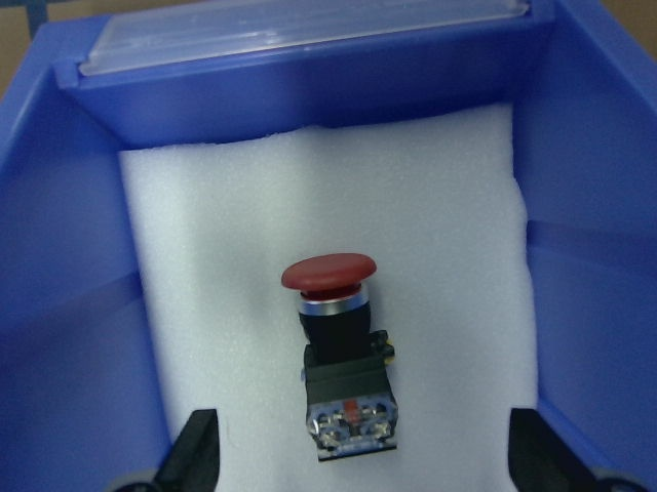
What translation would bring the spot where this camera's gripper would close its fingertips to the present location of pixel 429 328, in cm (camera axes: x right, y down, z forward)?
(3.2, -2.1, 5.6)

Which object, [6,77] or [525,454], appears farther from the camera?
[6,77]

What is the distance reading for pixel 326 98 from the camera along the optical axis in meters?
0.190

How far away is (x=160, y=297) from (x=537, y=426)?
0.520 ft

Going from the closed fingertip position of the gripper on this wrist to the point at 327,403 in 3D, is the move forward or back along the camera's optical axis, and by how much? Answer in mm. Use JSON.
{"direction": "forward", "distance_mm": 28}

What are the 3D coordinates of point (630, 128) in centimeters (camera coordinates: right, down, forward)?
(8.4, -3.4, 13.3)

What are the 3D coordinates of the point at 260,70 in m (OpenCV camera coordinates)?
(-0.026, -0.064, 0.171)

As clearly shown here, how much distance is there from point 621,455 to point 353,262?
0.113 meters

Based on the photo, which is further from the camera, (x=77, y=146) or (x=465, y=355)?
(x=465, y=355)

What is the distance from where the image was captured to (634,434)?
151 millimetres

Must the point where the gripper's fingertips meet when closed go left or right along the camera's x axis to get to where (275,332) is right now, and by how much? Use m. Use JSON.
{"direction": "left", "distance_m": 0.038}

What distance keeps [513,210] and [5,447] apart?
0.198 metres

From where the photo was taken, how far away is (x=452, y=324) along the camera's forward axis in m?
0.216

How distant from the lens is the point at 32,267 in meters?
0.143

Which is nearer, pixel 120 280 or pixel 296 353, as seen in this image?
pixel 120 280

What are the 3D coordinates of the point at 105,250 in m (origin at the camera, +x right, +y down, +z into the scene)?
(-0.088, 0.001, 0.186)

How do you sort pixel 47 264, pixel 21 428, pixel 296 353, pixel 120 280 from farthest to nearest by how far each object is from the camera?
1. pixel 296 353
2. pixel 120 280
3. pixel 47 264
4. pixel 21 428

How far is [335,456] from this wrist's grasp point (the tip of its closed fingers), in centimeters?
4.3

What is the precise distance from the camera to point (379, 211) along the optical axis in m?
0.210

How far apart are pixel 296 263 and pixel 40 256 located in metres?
0.092

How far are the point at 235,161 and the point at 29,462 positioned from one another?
0.130 meters

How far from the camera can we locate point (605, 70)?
0.461 ft

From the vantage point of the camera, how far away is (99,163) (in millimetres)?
189

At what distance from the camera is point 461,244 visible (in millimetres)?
211

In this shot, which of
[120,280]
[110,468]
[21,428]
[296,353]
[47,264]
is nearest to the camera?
[21,428]

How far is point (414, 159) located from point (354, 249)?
47 millimetres

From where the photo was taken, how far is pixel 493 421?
8.74 inches
